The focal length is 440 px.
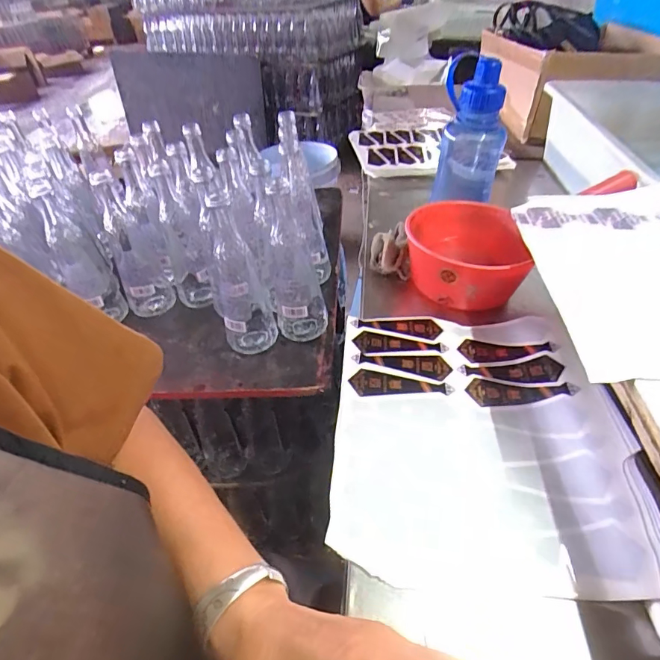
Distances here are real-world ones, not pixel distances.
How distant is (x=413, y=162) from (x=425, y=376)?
59.6 cm

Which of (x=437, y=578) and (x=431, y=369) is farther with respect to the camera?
(x=431, y=369)

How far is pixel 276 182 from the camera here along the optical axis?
0.481 m

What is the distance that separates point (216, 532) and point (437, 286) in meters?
0.386

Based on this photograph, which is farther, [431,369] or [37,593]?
[431,369]

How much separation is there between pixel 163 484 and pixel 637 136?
1.226 m

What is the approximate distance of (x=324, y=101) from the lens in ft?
7.157

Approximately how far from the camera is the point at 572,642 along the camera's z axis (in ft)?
0.988

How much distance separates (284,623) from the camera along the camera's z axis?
22.4cm

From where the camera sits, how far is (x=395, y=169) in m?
0.880

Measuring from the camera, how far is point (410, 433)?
0.421 meters

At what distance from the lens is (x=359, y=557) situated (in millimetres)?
336

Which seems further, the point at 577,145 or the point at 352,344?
the point at 577,145

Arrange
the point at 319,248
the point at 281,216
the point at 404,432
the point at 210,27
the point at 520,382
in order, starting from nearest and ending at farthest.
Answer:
the point at 404,432 → the point at 520,382 → the point at 281,216 → the point at 319,248 → the point at 210,27

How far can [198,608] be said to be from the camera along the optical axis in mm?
242

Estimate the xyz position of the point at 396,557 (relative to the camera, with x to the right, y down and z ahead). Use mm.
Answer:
(52, 177, 341)

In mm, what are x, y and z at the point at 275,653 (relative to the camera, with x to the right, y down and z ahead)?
(-27, 156, 212)

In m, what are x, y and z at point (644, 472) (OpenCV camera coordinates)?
(0.268, 0.122, 0.374)

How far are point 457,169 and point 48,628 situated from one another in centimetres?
83.9

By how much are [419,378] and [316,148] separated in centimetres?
152.0

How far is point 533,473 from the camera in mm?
392

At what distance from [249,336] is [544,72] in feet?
2.914

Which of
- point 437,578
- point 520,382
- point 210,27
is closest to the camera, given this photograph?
point 437,578
